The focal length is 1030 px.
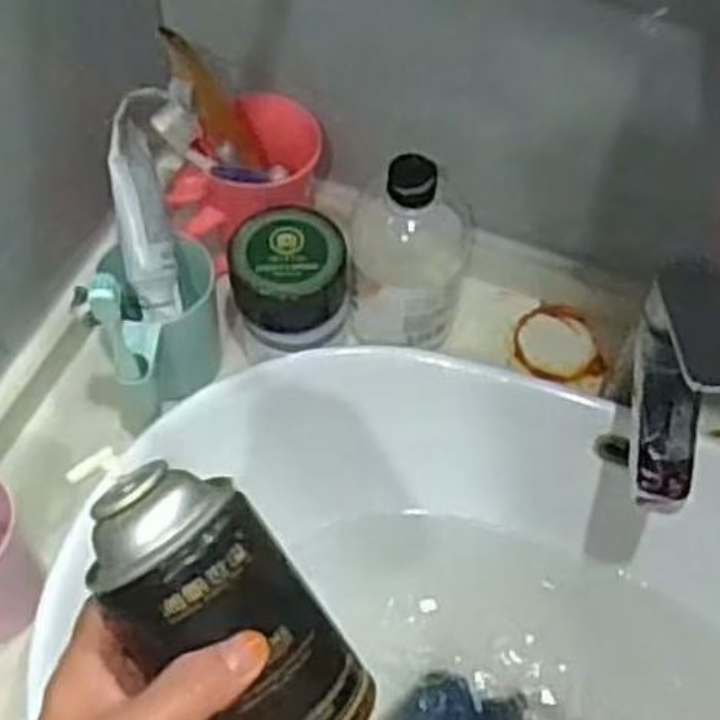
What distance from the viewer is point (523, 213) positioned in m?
0.728

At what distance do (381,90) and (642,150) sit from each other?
0.175m

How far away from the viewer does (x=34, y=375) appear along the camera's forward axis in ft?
2.288

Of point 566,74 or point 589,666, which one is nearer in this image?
point 566,74

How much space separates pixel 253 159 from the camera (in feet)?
2.443

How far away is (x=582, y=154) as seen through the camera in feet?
2.164

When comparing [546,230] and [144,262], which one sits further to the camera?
[546,230]

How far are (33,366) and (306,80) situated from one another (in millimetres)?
267

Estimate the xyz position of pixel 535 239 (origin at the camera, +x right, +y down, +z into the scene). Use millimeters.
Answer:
(128, -88, 747)

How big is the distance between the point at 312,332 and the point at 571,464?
0.633ft

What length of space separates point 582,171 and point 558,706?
1.146ft

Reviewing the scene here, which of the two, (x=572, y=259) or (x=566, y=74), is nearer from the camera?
(x=566, y=74)

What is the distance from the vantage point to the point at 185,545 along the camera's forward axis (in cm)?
36.8

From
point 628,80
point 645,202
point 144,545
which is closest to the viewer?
point 144,545

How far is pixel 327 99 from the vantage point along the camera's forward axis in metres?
0.714

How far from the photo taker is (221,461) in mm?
675

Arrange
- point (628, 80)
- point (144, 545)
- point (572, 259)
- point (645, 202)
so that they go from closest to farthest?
point (144, 545)
point (628, 80)
point (645, 202)
point (572, 259)

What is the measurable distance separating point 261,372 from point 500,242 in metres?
0.208

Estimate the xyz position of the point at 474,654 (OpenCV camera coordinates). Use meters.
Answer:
(0.075, 0.194, 0.682)

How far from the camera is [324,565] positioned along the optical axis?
688mm

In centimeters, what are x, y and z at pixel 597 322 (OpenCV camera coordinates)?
(17.4, -2.7, 75.2)

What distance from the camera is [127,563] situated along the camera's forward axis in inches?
14.22

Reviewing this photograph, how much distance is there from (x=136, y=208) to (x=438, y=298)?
206 millimetres
